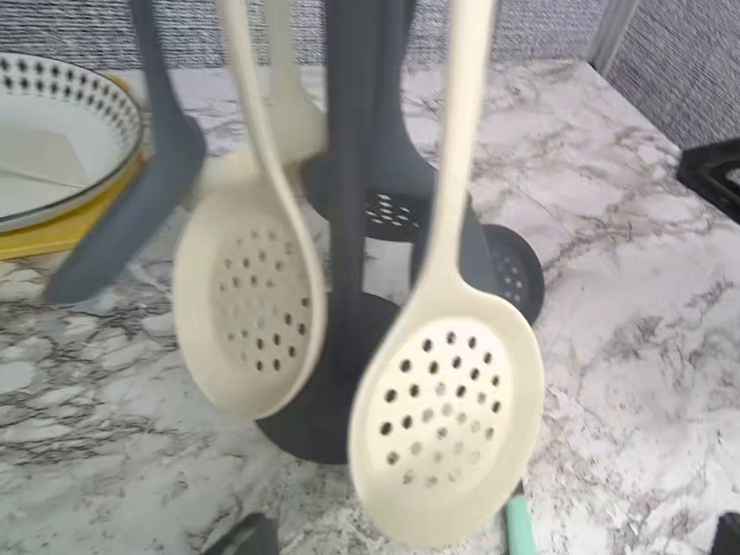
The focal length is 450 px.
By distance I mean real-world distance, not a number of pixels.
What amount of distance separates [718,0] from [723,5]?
0.043ft

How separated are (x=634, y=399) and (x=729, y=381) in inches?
4.68

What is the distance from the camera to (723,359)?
0.383 m

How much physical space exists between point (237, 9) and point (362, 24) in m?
0.043

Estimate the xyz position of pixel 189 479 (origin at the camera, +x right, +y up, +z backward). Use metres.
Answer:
(-0.104, -0.116, -0.309)

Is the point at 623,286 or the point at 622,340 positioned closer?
the point at 622,340

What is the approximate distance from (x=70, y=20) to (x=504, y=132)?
478 millimetres

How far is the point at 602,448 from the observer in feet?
1.071

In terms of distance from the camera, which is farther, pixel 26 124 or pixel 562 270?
pixel 26 124

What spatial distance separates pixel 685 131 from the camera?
67.4 cm

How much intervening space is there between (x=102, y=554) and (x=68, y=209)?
23.1 centimetres

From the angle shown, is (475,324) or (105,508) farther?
(105,508)

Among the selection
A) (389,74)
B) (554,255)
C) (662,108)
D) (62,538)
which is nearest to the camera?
(389,74)

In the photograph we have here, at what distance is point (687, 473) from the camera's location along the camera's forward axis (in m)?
0.315

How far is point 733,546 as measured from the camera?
2.74 inches

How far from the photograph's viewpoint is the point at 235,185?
22.8 cm

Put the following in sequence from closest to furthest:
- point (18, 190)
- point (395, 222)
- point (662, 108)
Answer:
point (395, 222) < point (18, 190) < point (662, 108)

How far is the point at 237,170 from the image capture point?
0.226 meters

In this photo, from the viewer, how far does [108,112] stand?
47.5 centimetres

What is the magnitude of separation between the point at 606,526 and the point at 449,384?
0.692 feet

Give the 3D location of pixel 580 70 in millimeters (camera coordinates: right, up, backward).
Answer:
(372, 345, -727)

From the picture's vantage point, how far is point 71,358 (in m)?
0.354

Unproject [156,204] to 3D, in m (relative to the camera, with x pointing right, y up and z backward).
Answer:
(-0.083, 0.028, -0.213)
